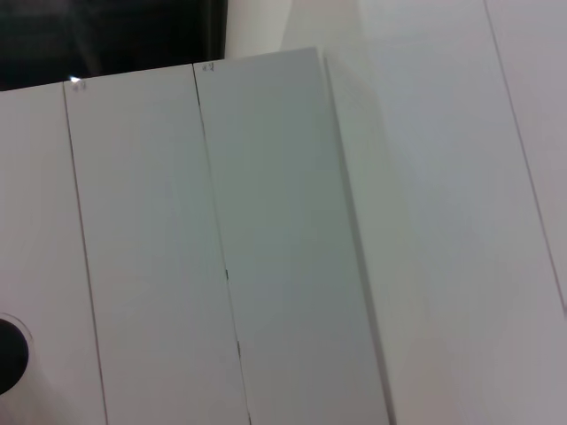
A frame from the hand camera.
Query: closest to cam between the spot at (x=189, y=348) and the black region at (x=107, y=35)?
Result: spot at (x=189, y=348)
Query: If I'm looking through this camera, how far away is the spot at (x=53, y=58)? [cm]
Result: 420.6
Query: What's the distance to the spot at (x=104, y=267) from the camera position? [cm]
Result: 133.4
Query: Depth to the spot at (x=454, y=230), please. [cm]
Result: 82.6
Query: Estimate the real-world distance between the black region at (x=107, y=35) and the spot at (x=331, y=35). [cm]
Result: 340.6
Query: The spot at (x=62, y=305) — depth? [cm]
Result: 131.7
